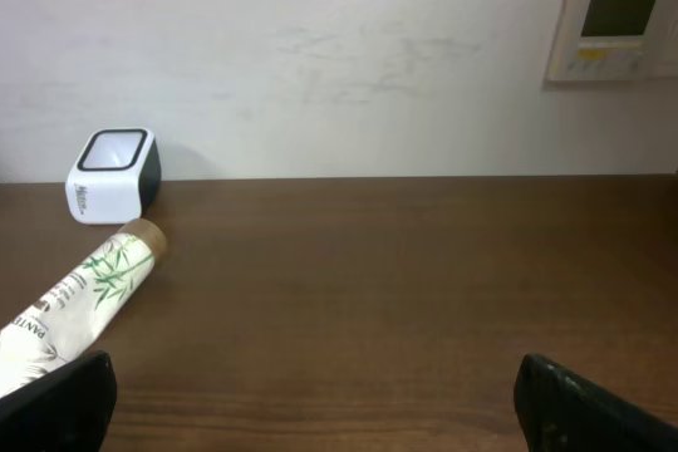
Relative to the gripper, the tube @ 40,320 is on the left.
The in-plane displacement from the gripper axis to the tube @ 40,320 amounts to 20 centimeters left and 11 centimeters down.
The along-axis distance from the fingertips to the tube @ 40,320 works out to 16 centimeters.
